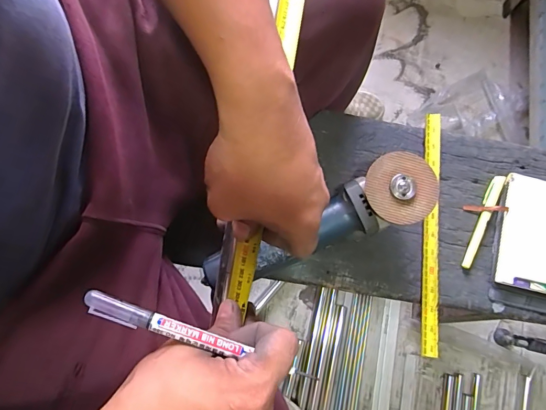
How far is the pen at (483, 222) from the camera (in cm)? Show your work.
Edge pixels: (500, 175), (464, 269)
True span across the view ≈ 13.9 cm
Span in pixels = √((500 - 464)² + (269 - 175)²) = 101 px
Focal length ≈ 390 px
Depth = focal length × true span / span in pixels = 390 × 13.9 / 101 = 53.7 cm
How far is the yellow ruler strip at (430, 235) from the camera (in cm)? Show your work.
Edge pixels: (432, 113), (429, 357)
True span across the view ≈ 33.8 cm
Span in pixels = √((432 - 429)² + (357 - 113)²) = 244 px
Depth = focal length × true span / span in pixels = 390 × 33.8 / 244 = 54.0 cm
